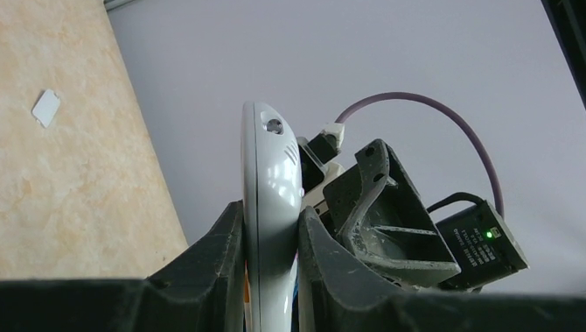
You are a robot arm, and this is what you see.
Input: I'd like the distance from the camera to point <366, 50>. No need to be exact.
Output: 883 millimeters from the camera.
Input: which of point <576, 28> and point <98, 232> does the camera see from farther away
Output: Point <576, 28>, I'd say.
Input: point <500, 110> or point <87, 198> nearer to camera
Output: It looks like point <87, 198> is nearer.
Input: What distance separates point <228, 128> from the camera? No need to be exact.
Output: 889 millimeters.
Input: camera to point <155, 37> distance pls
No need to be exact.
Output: It's about 892 millimeters away.
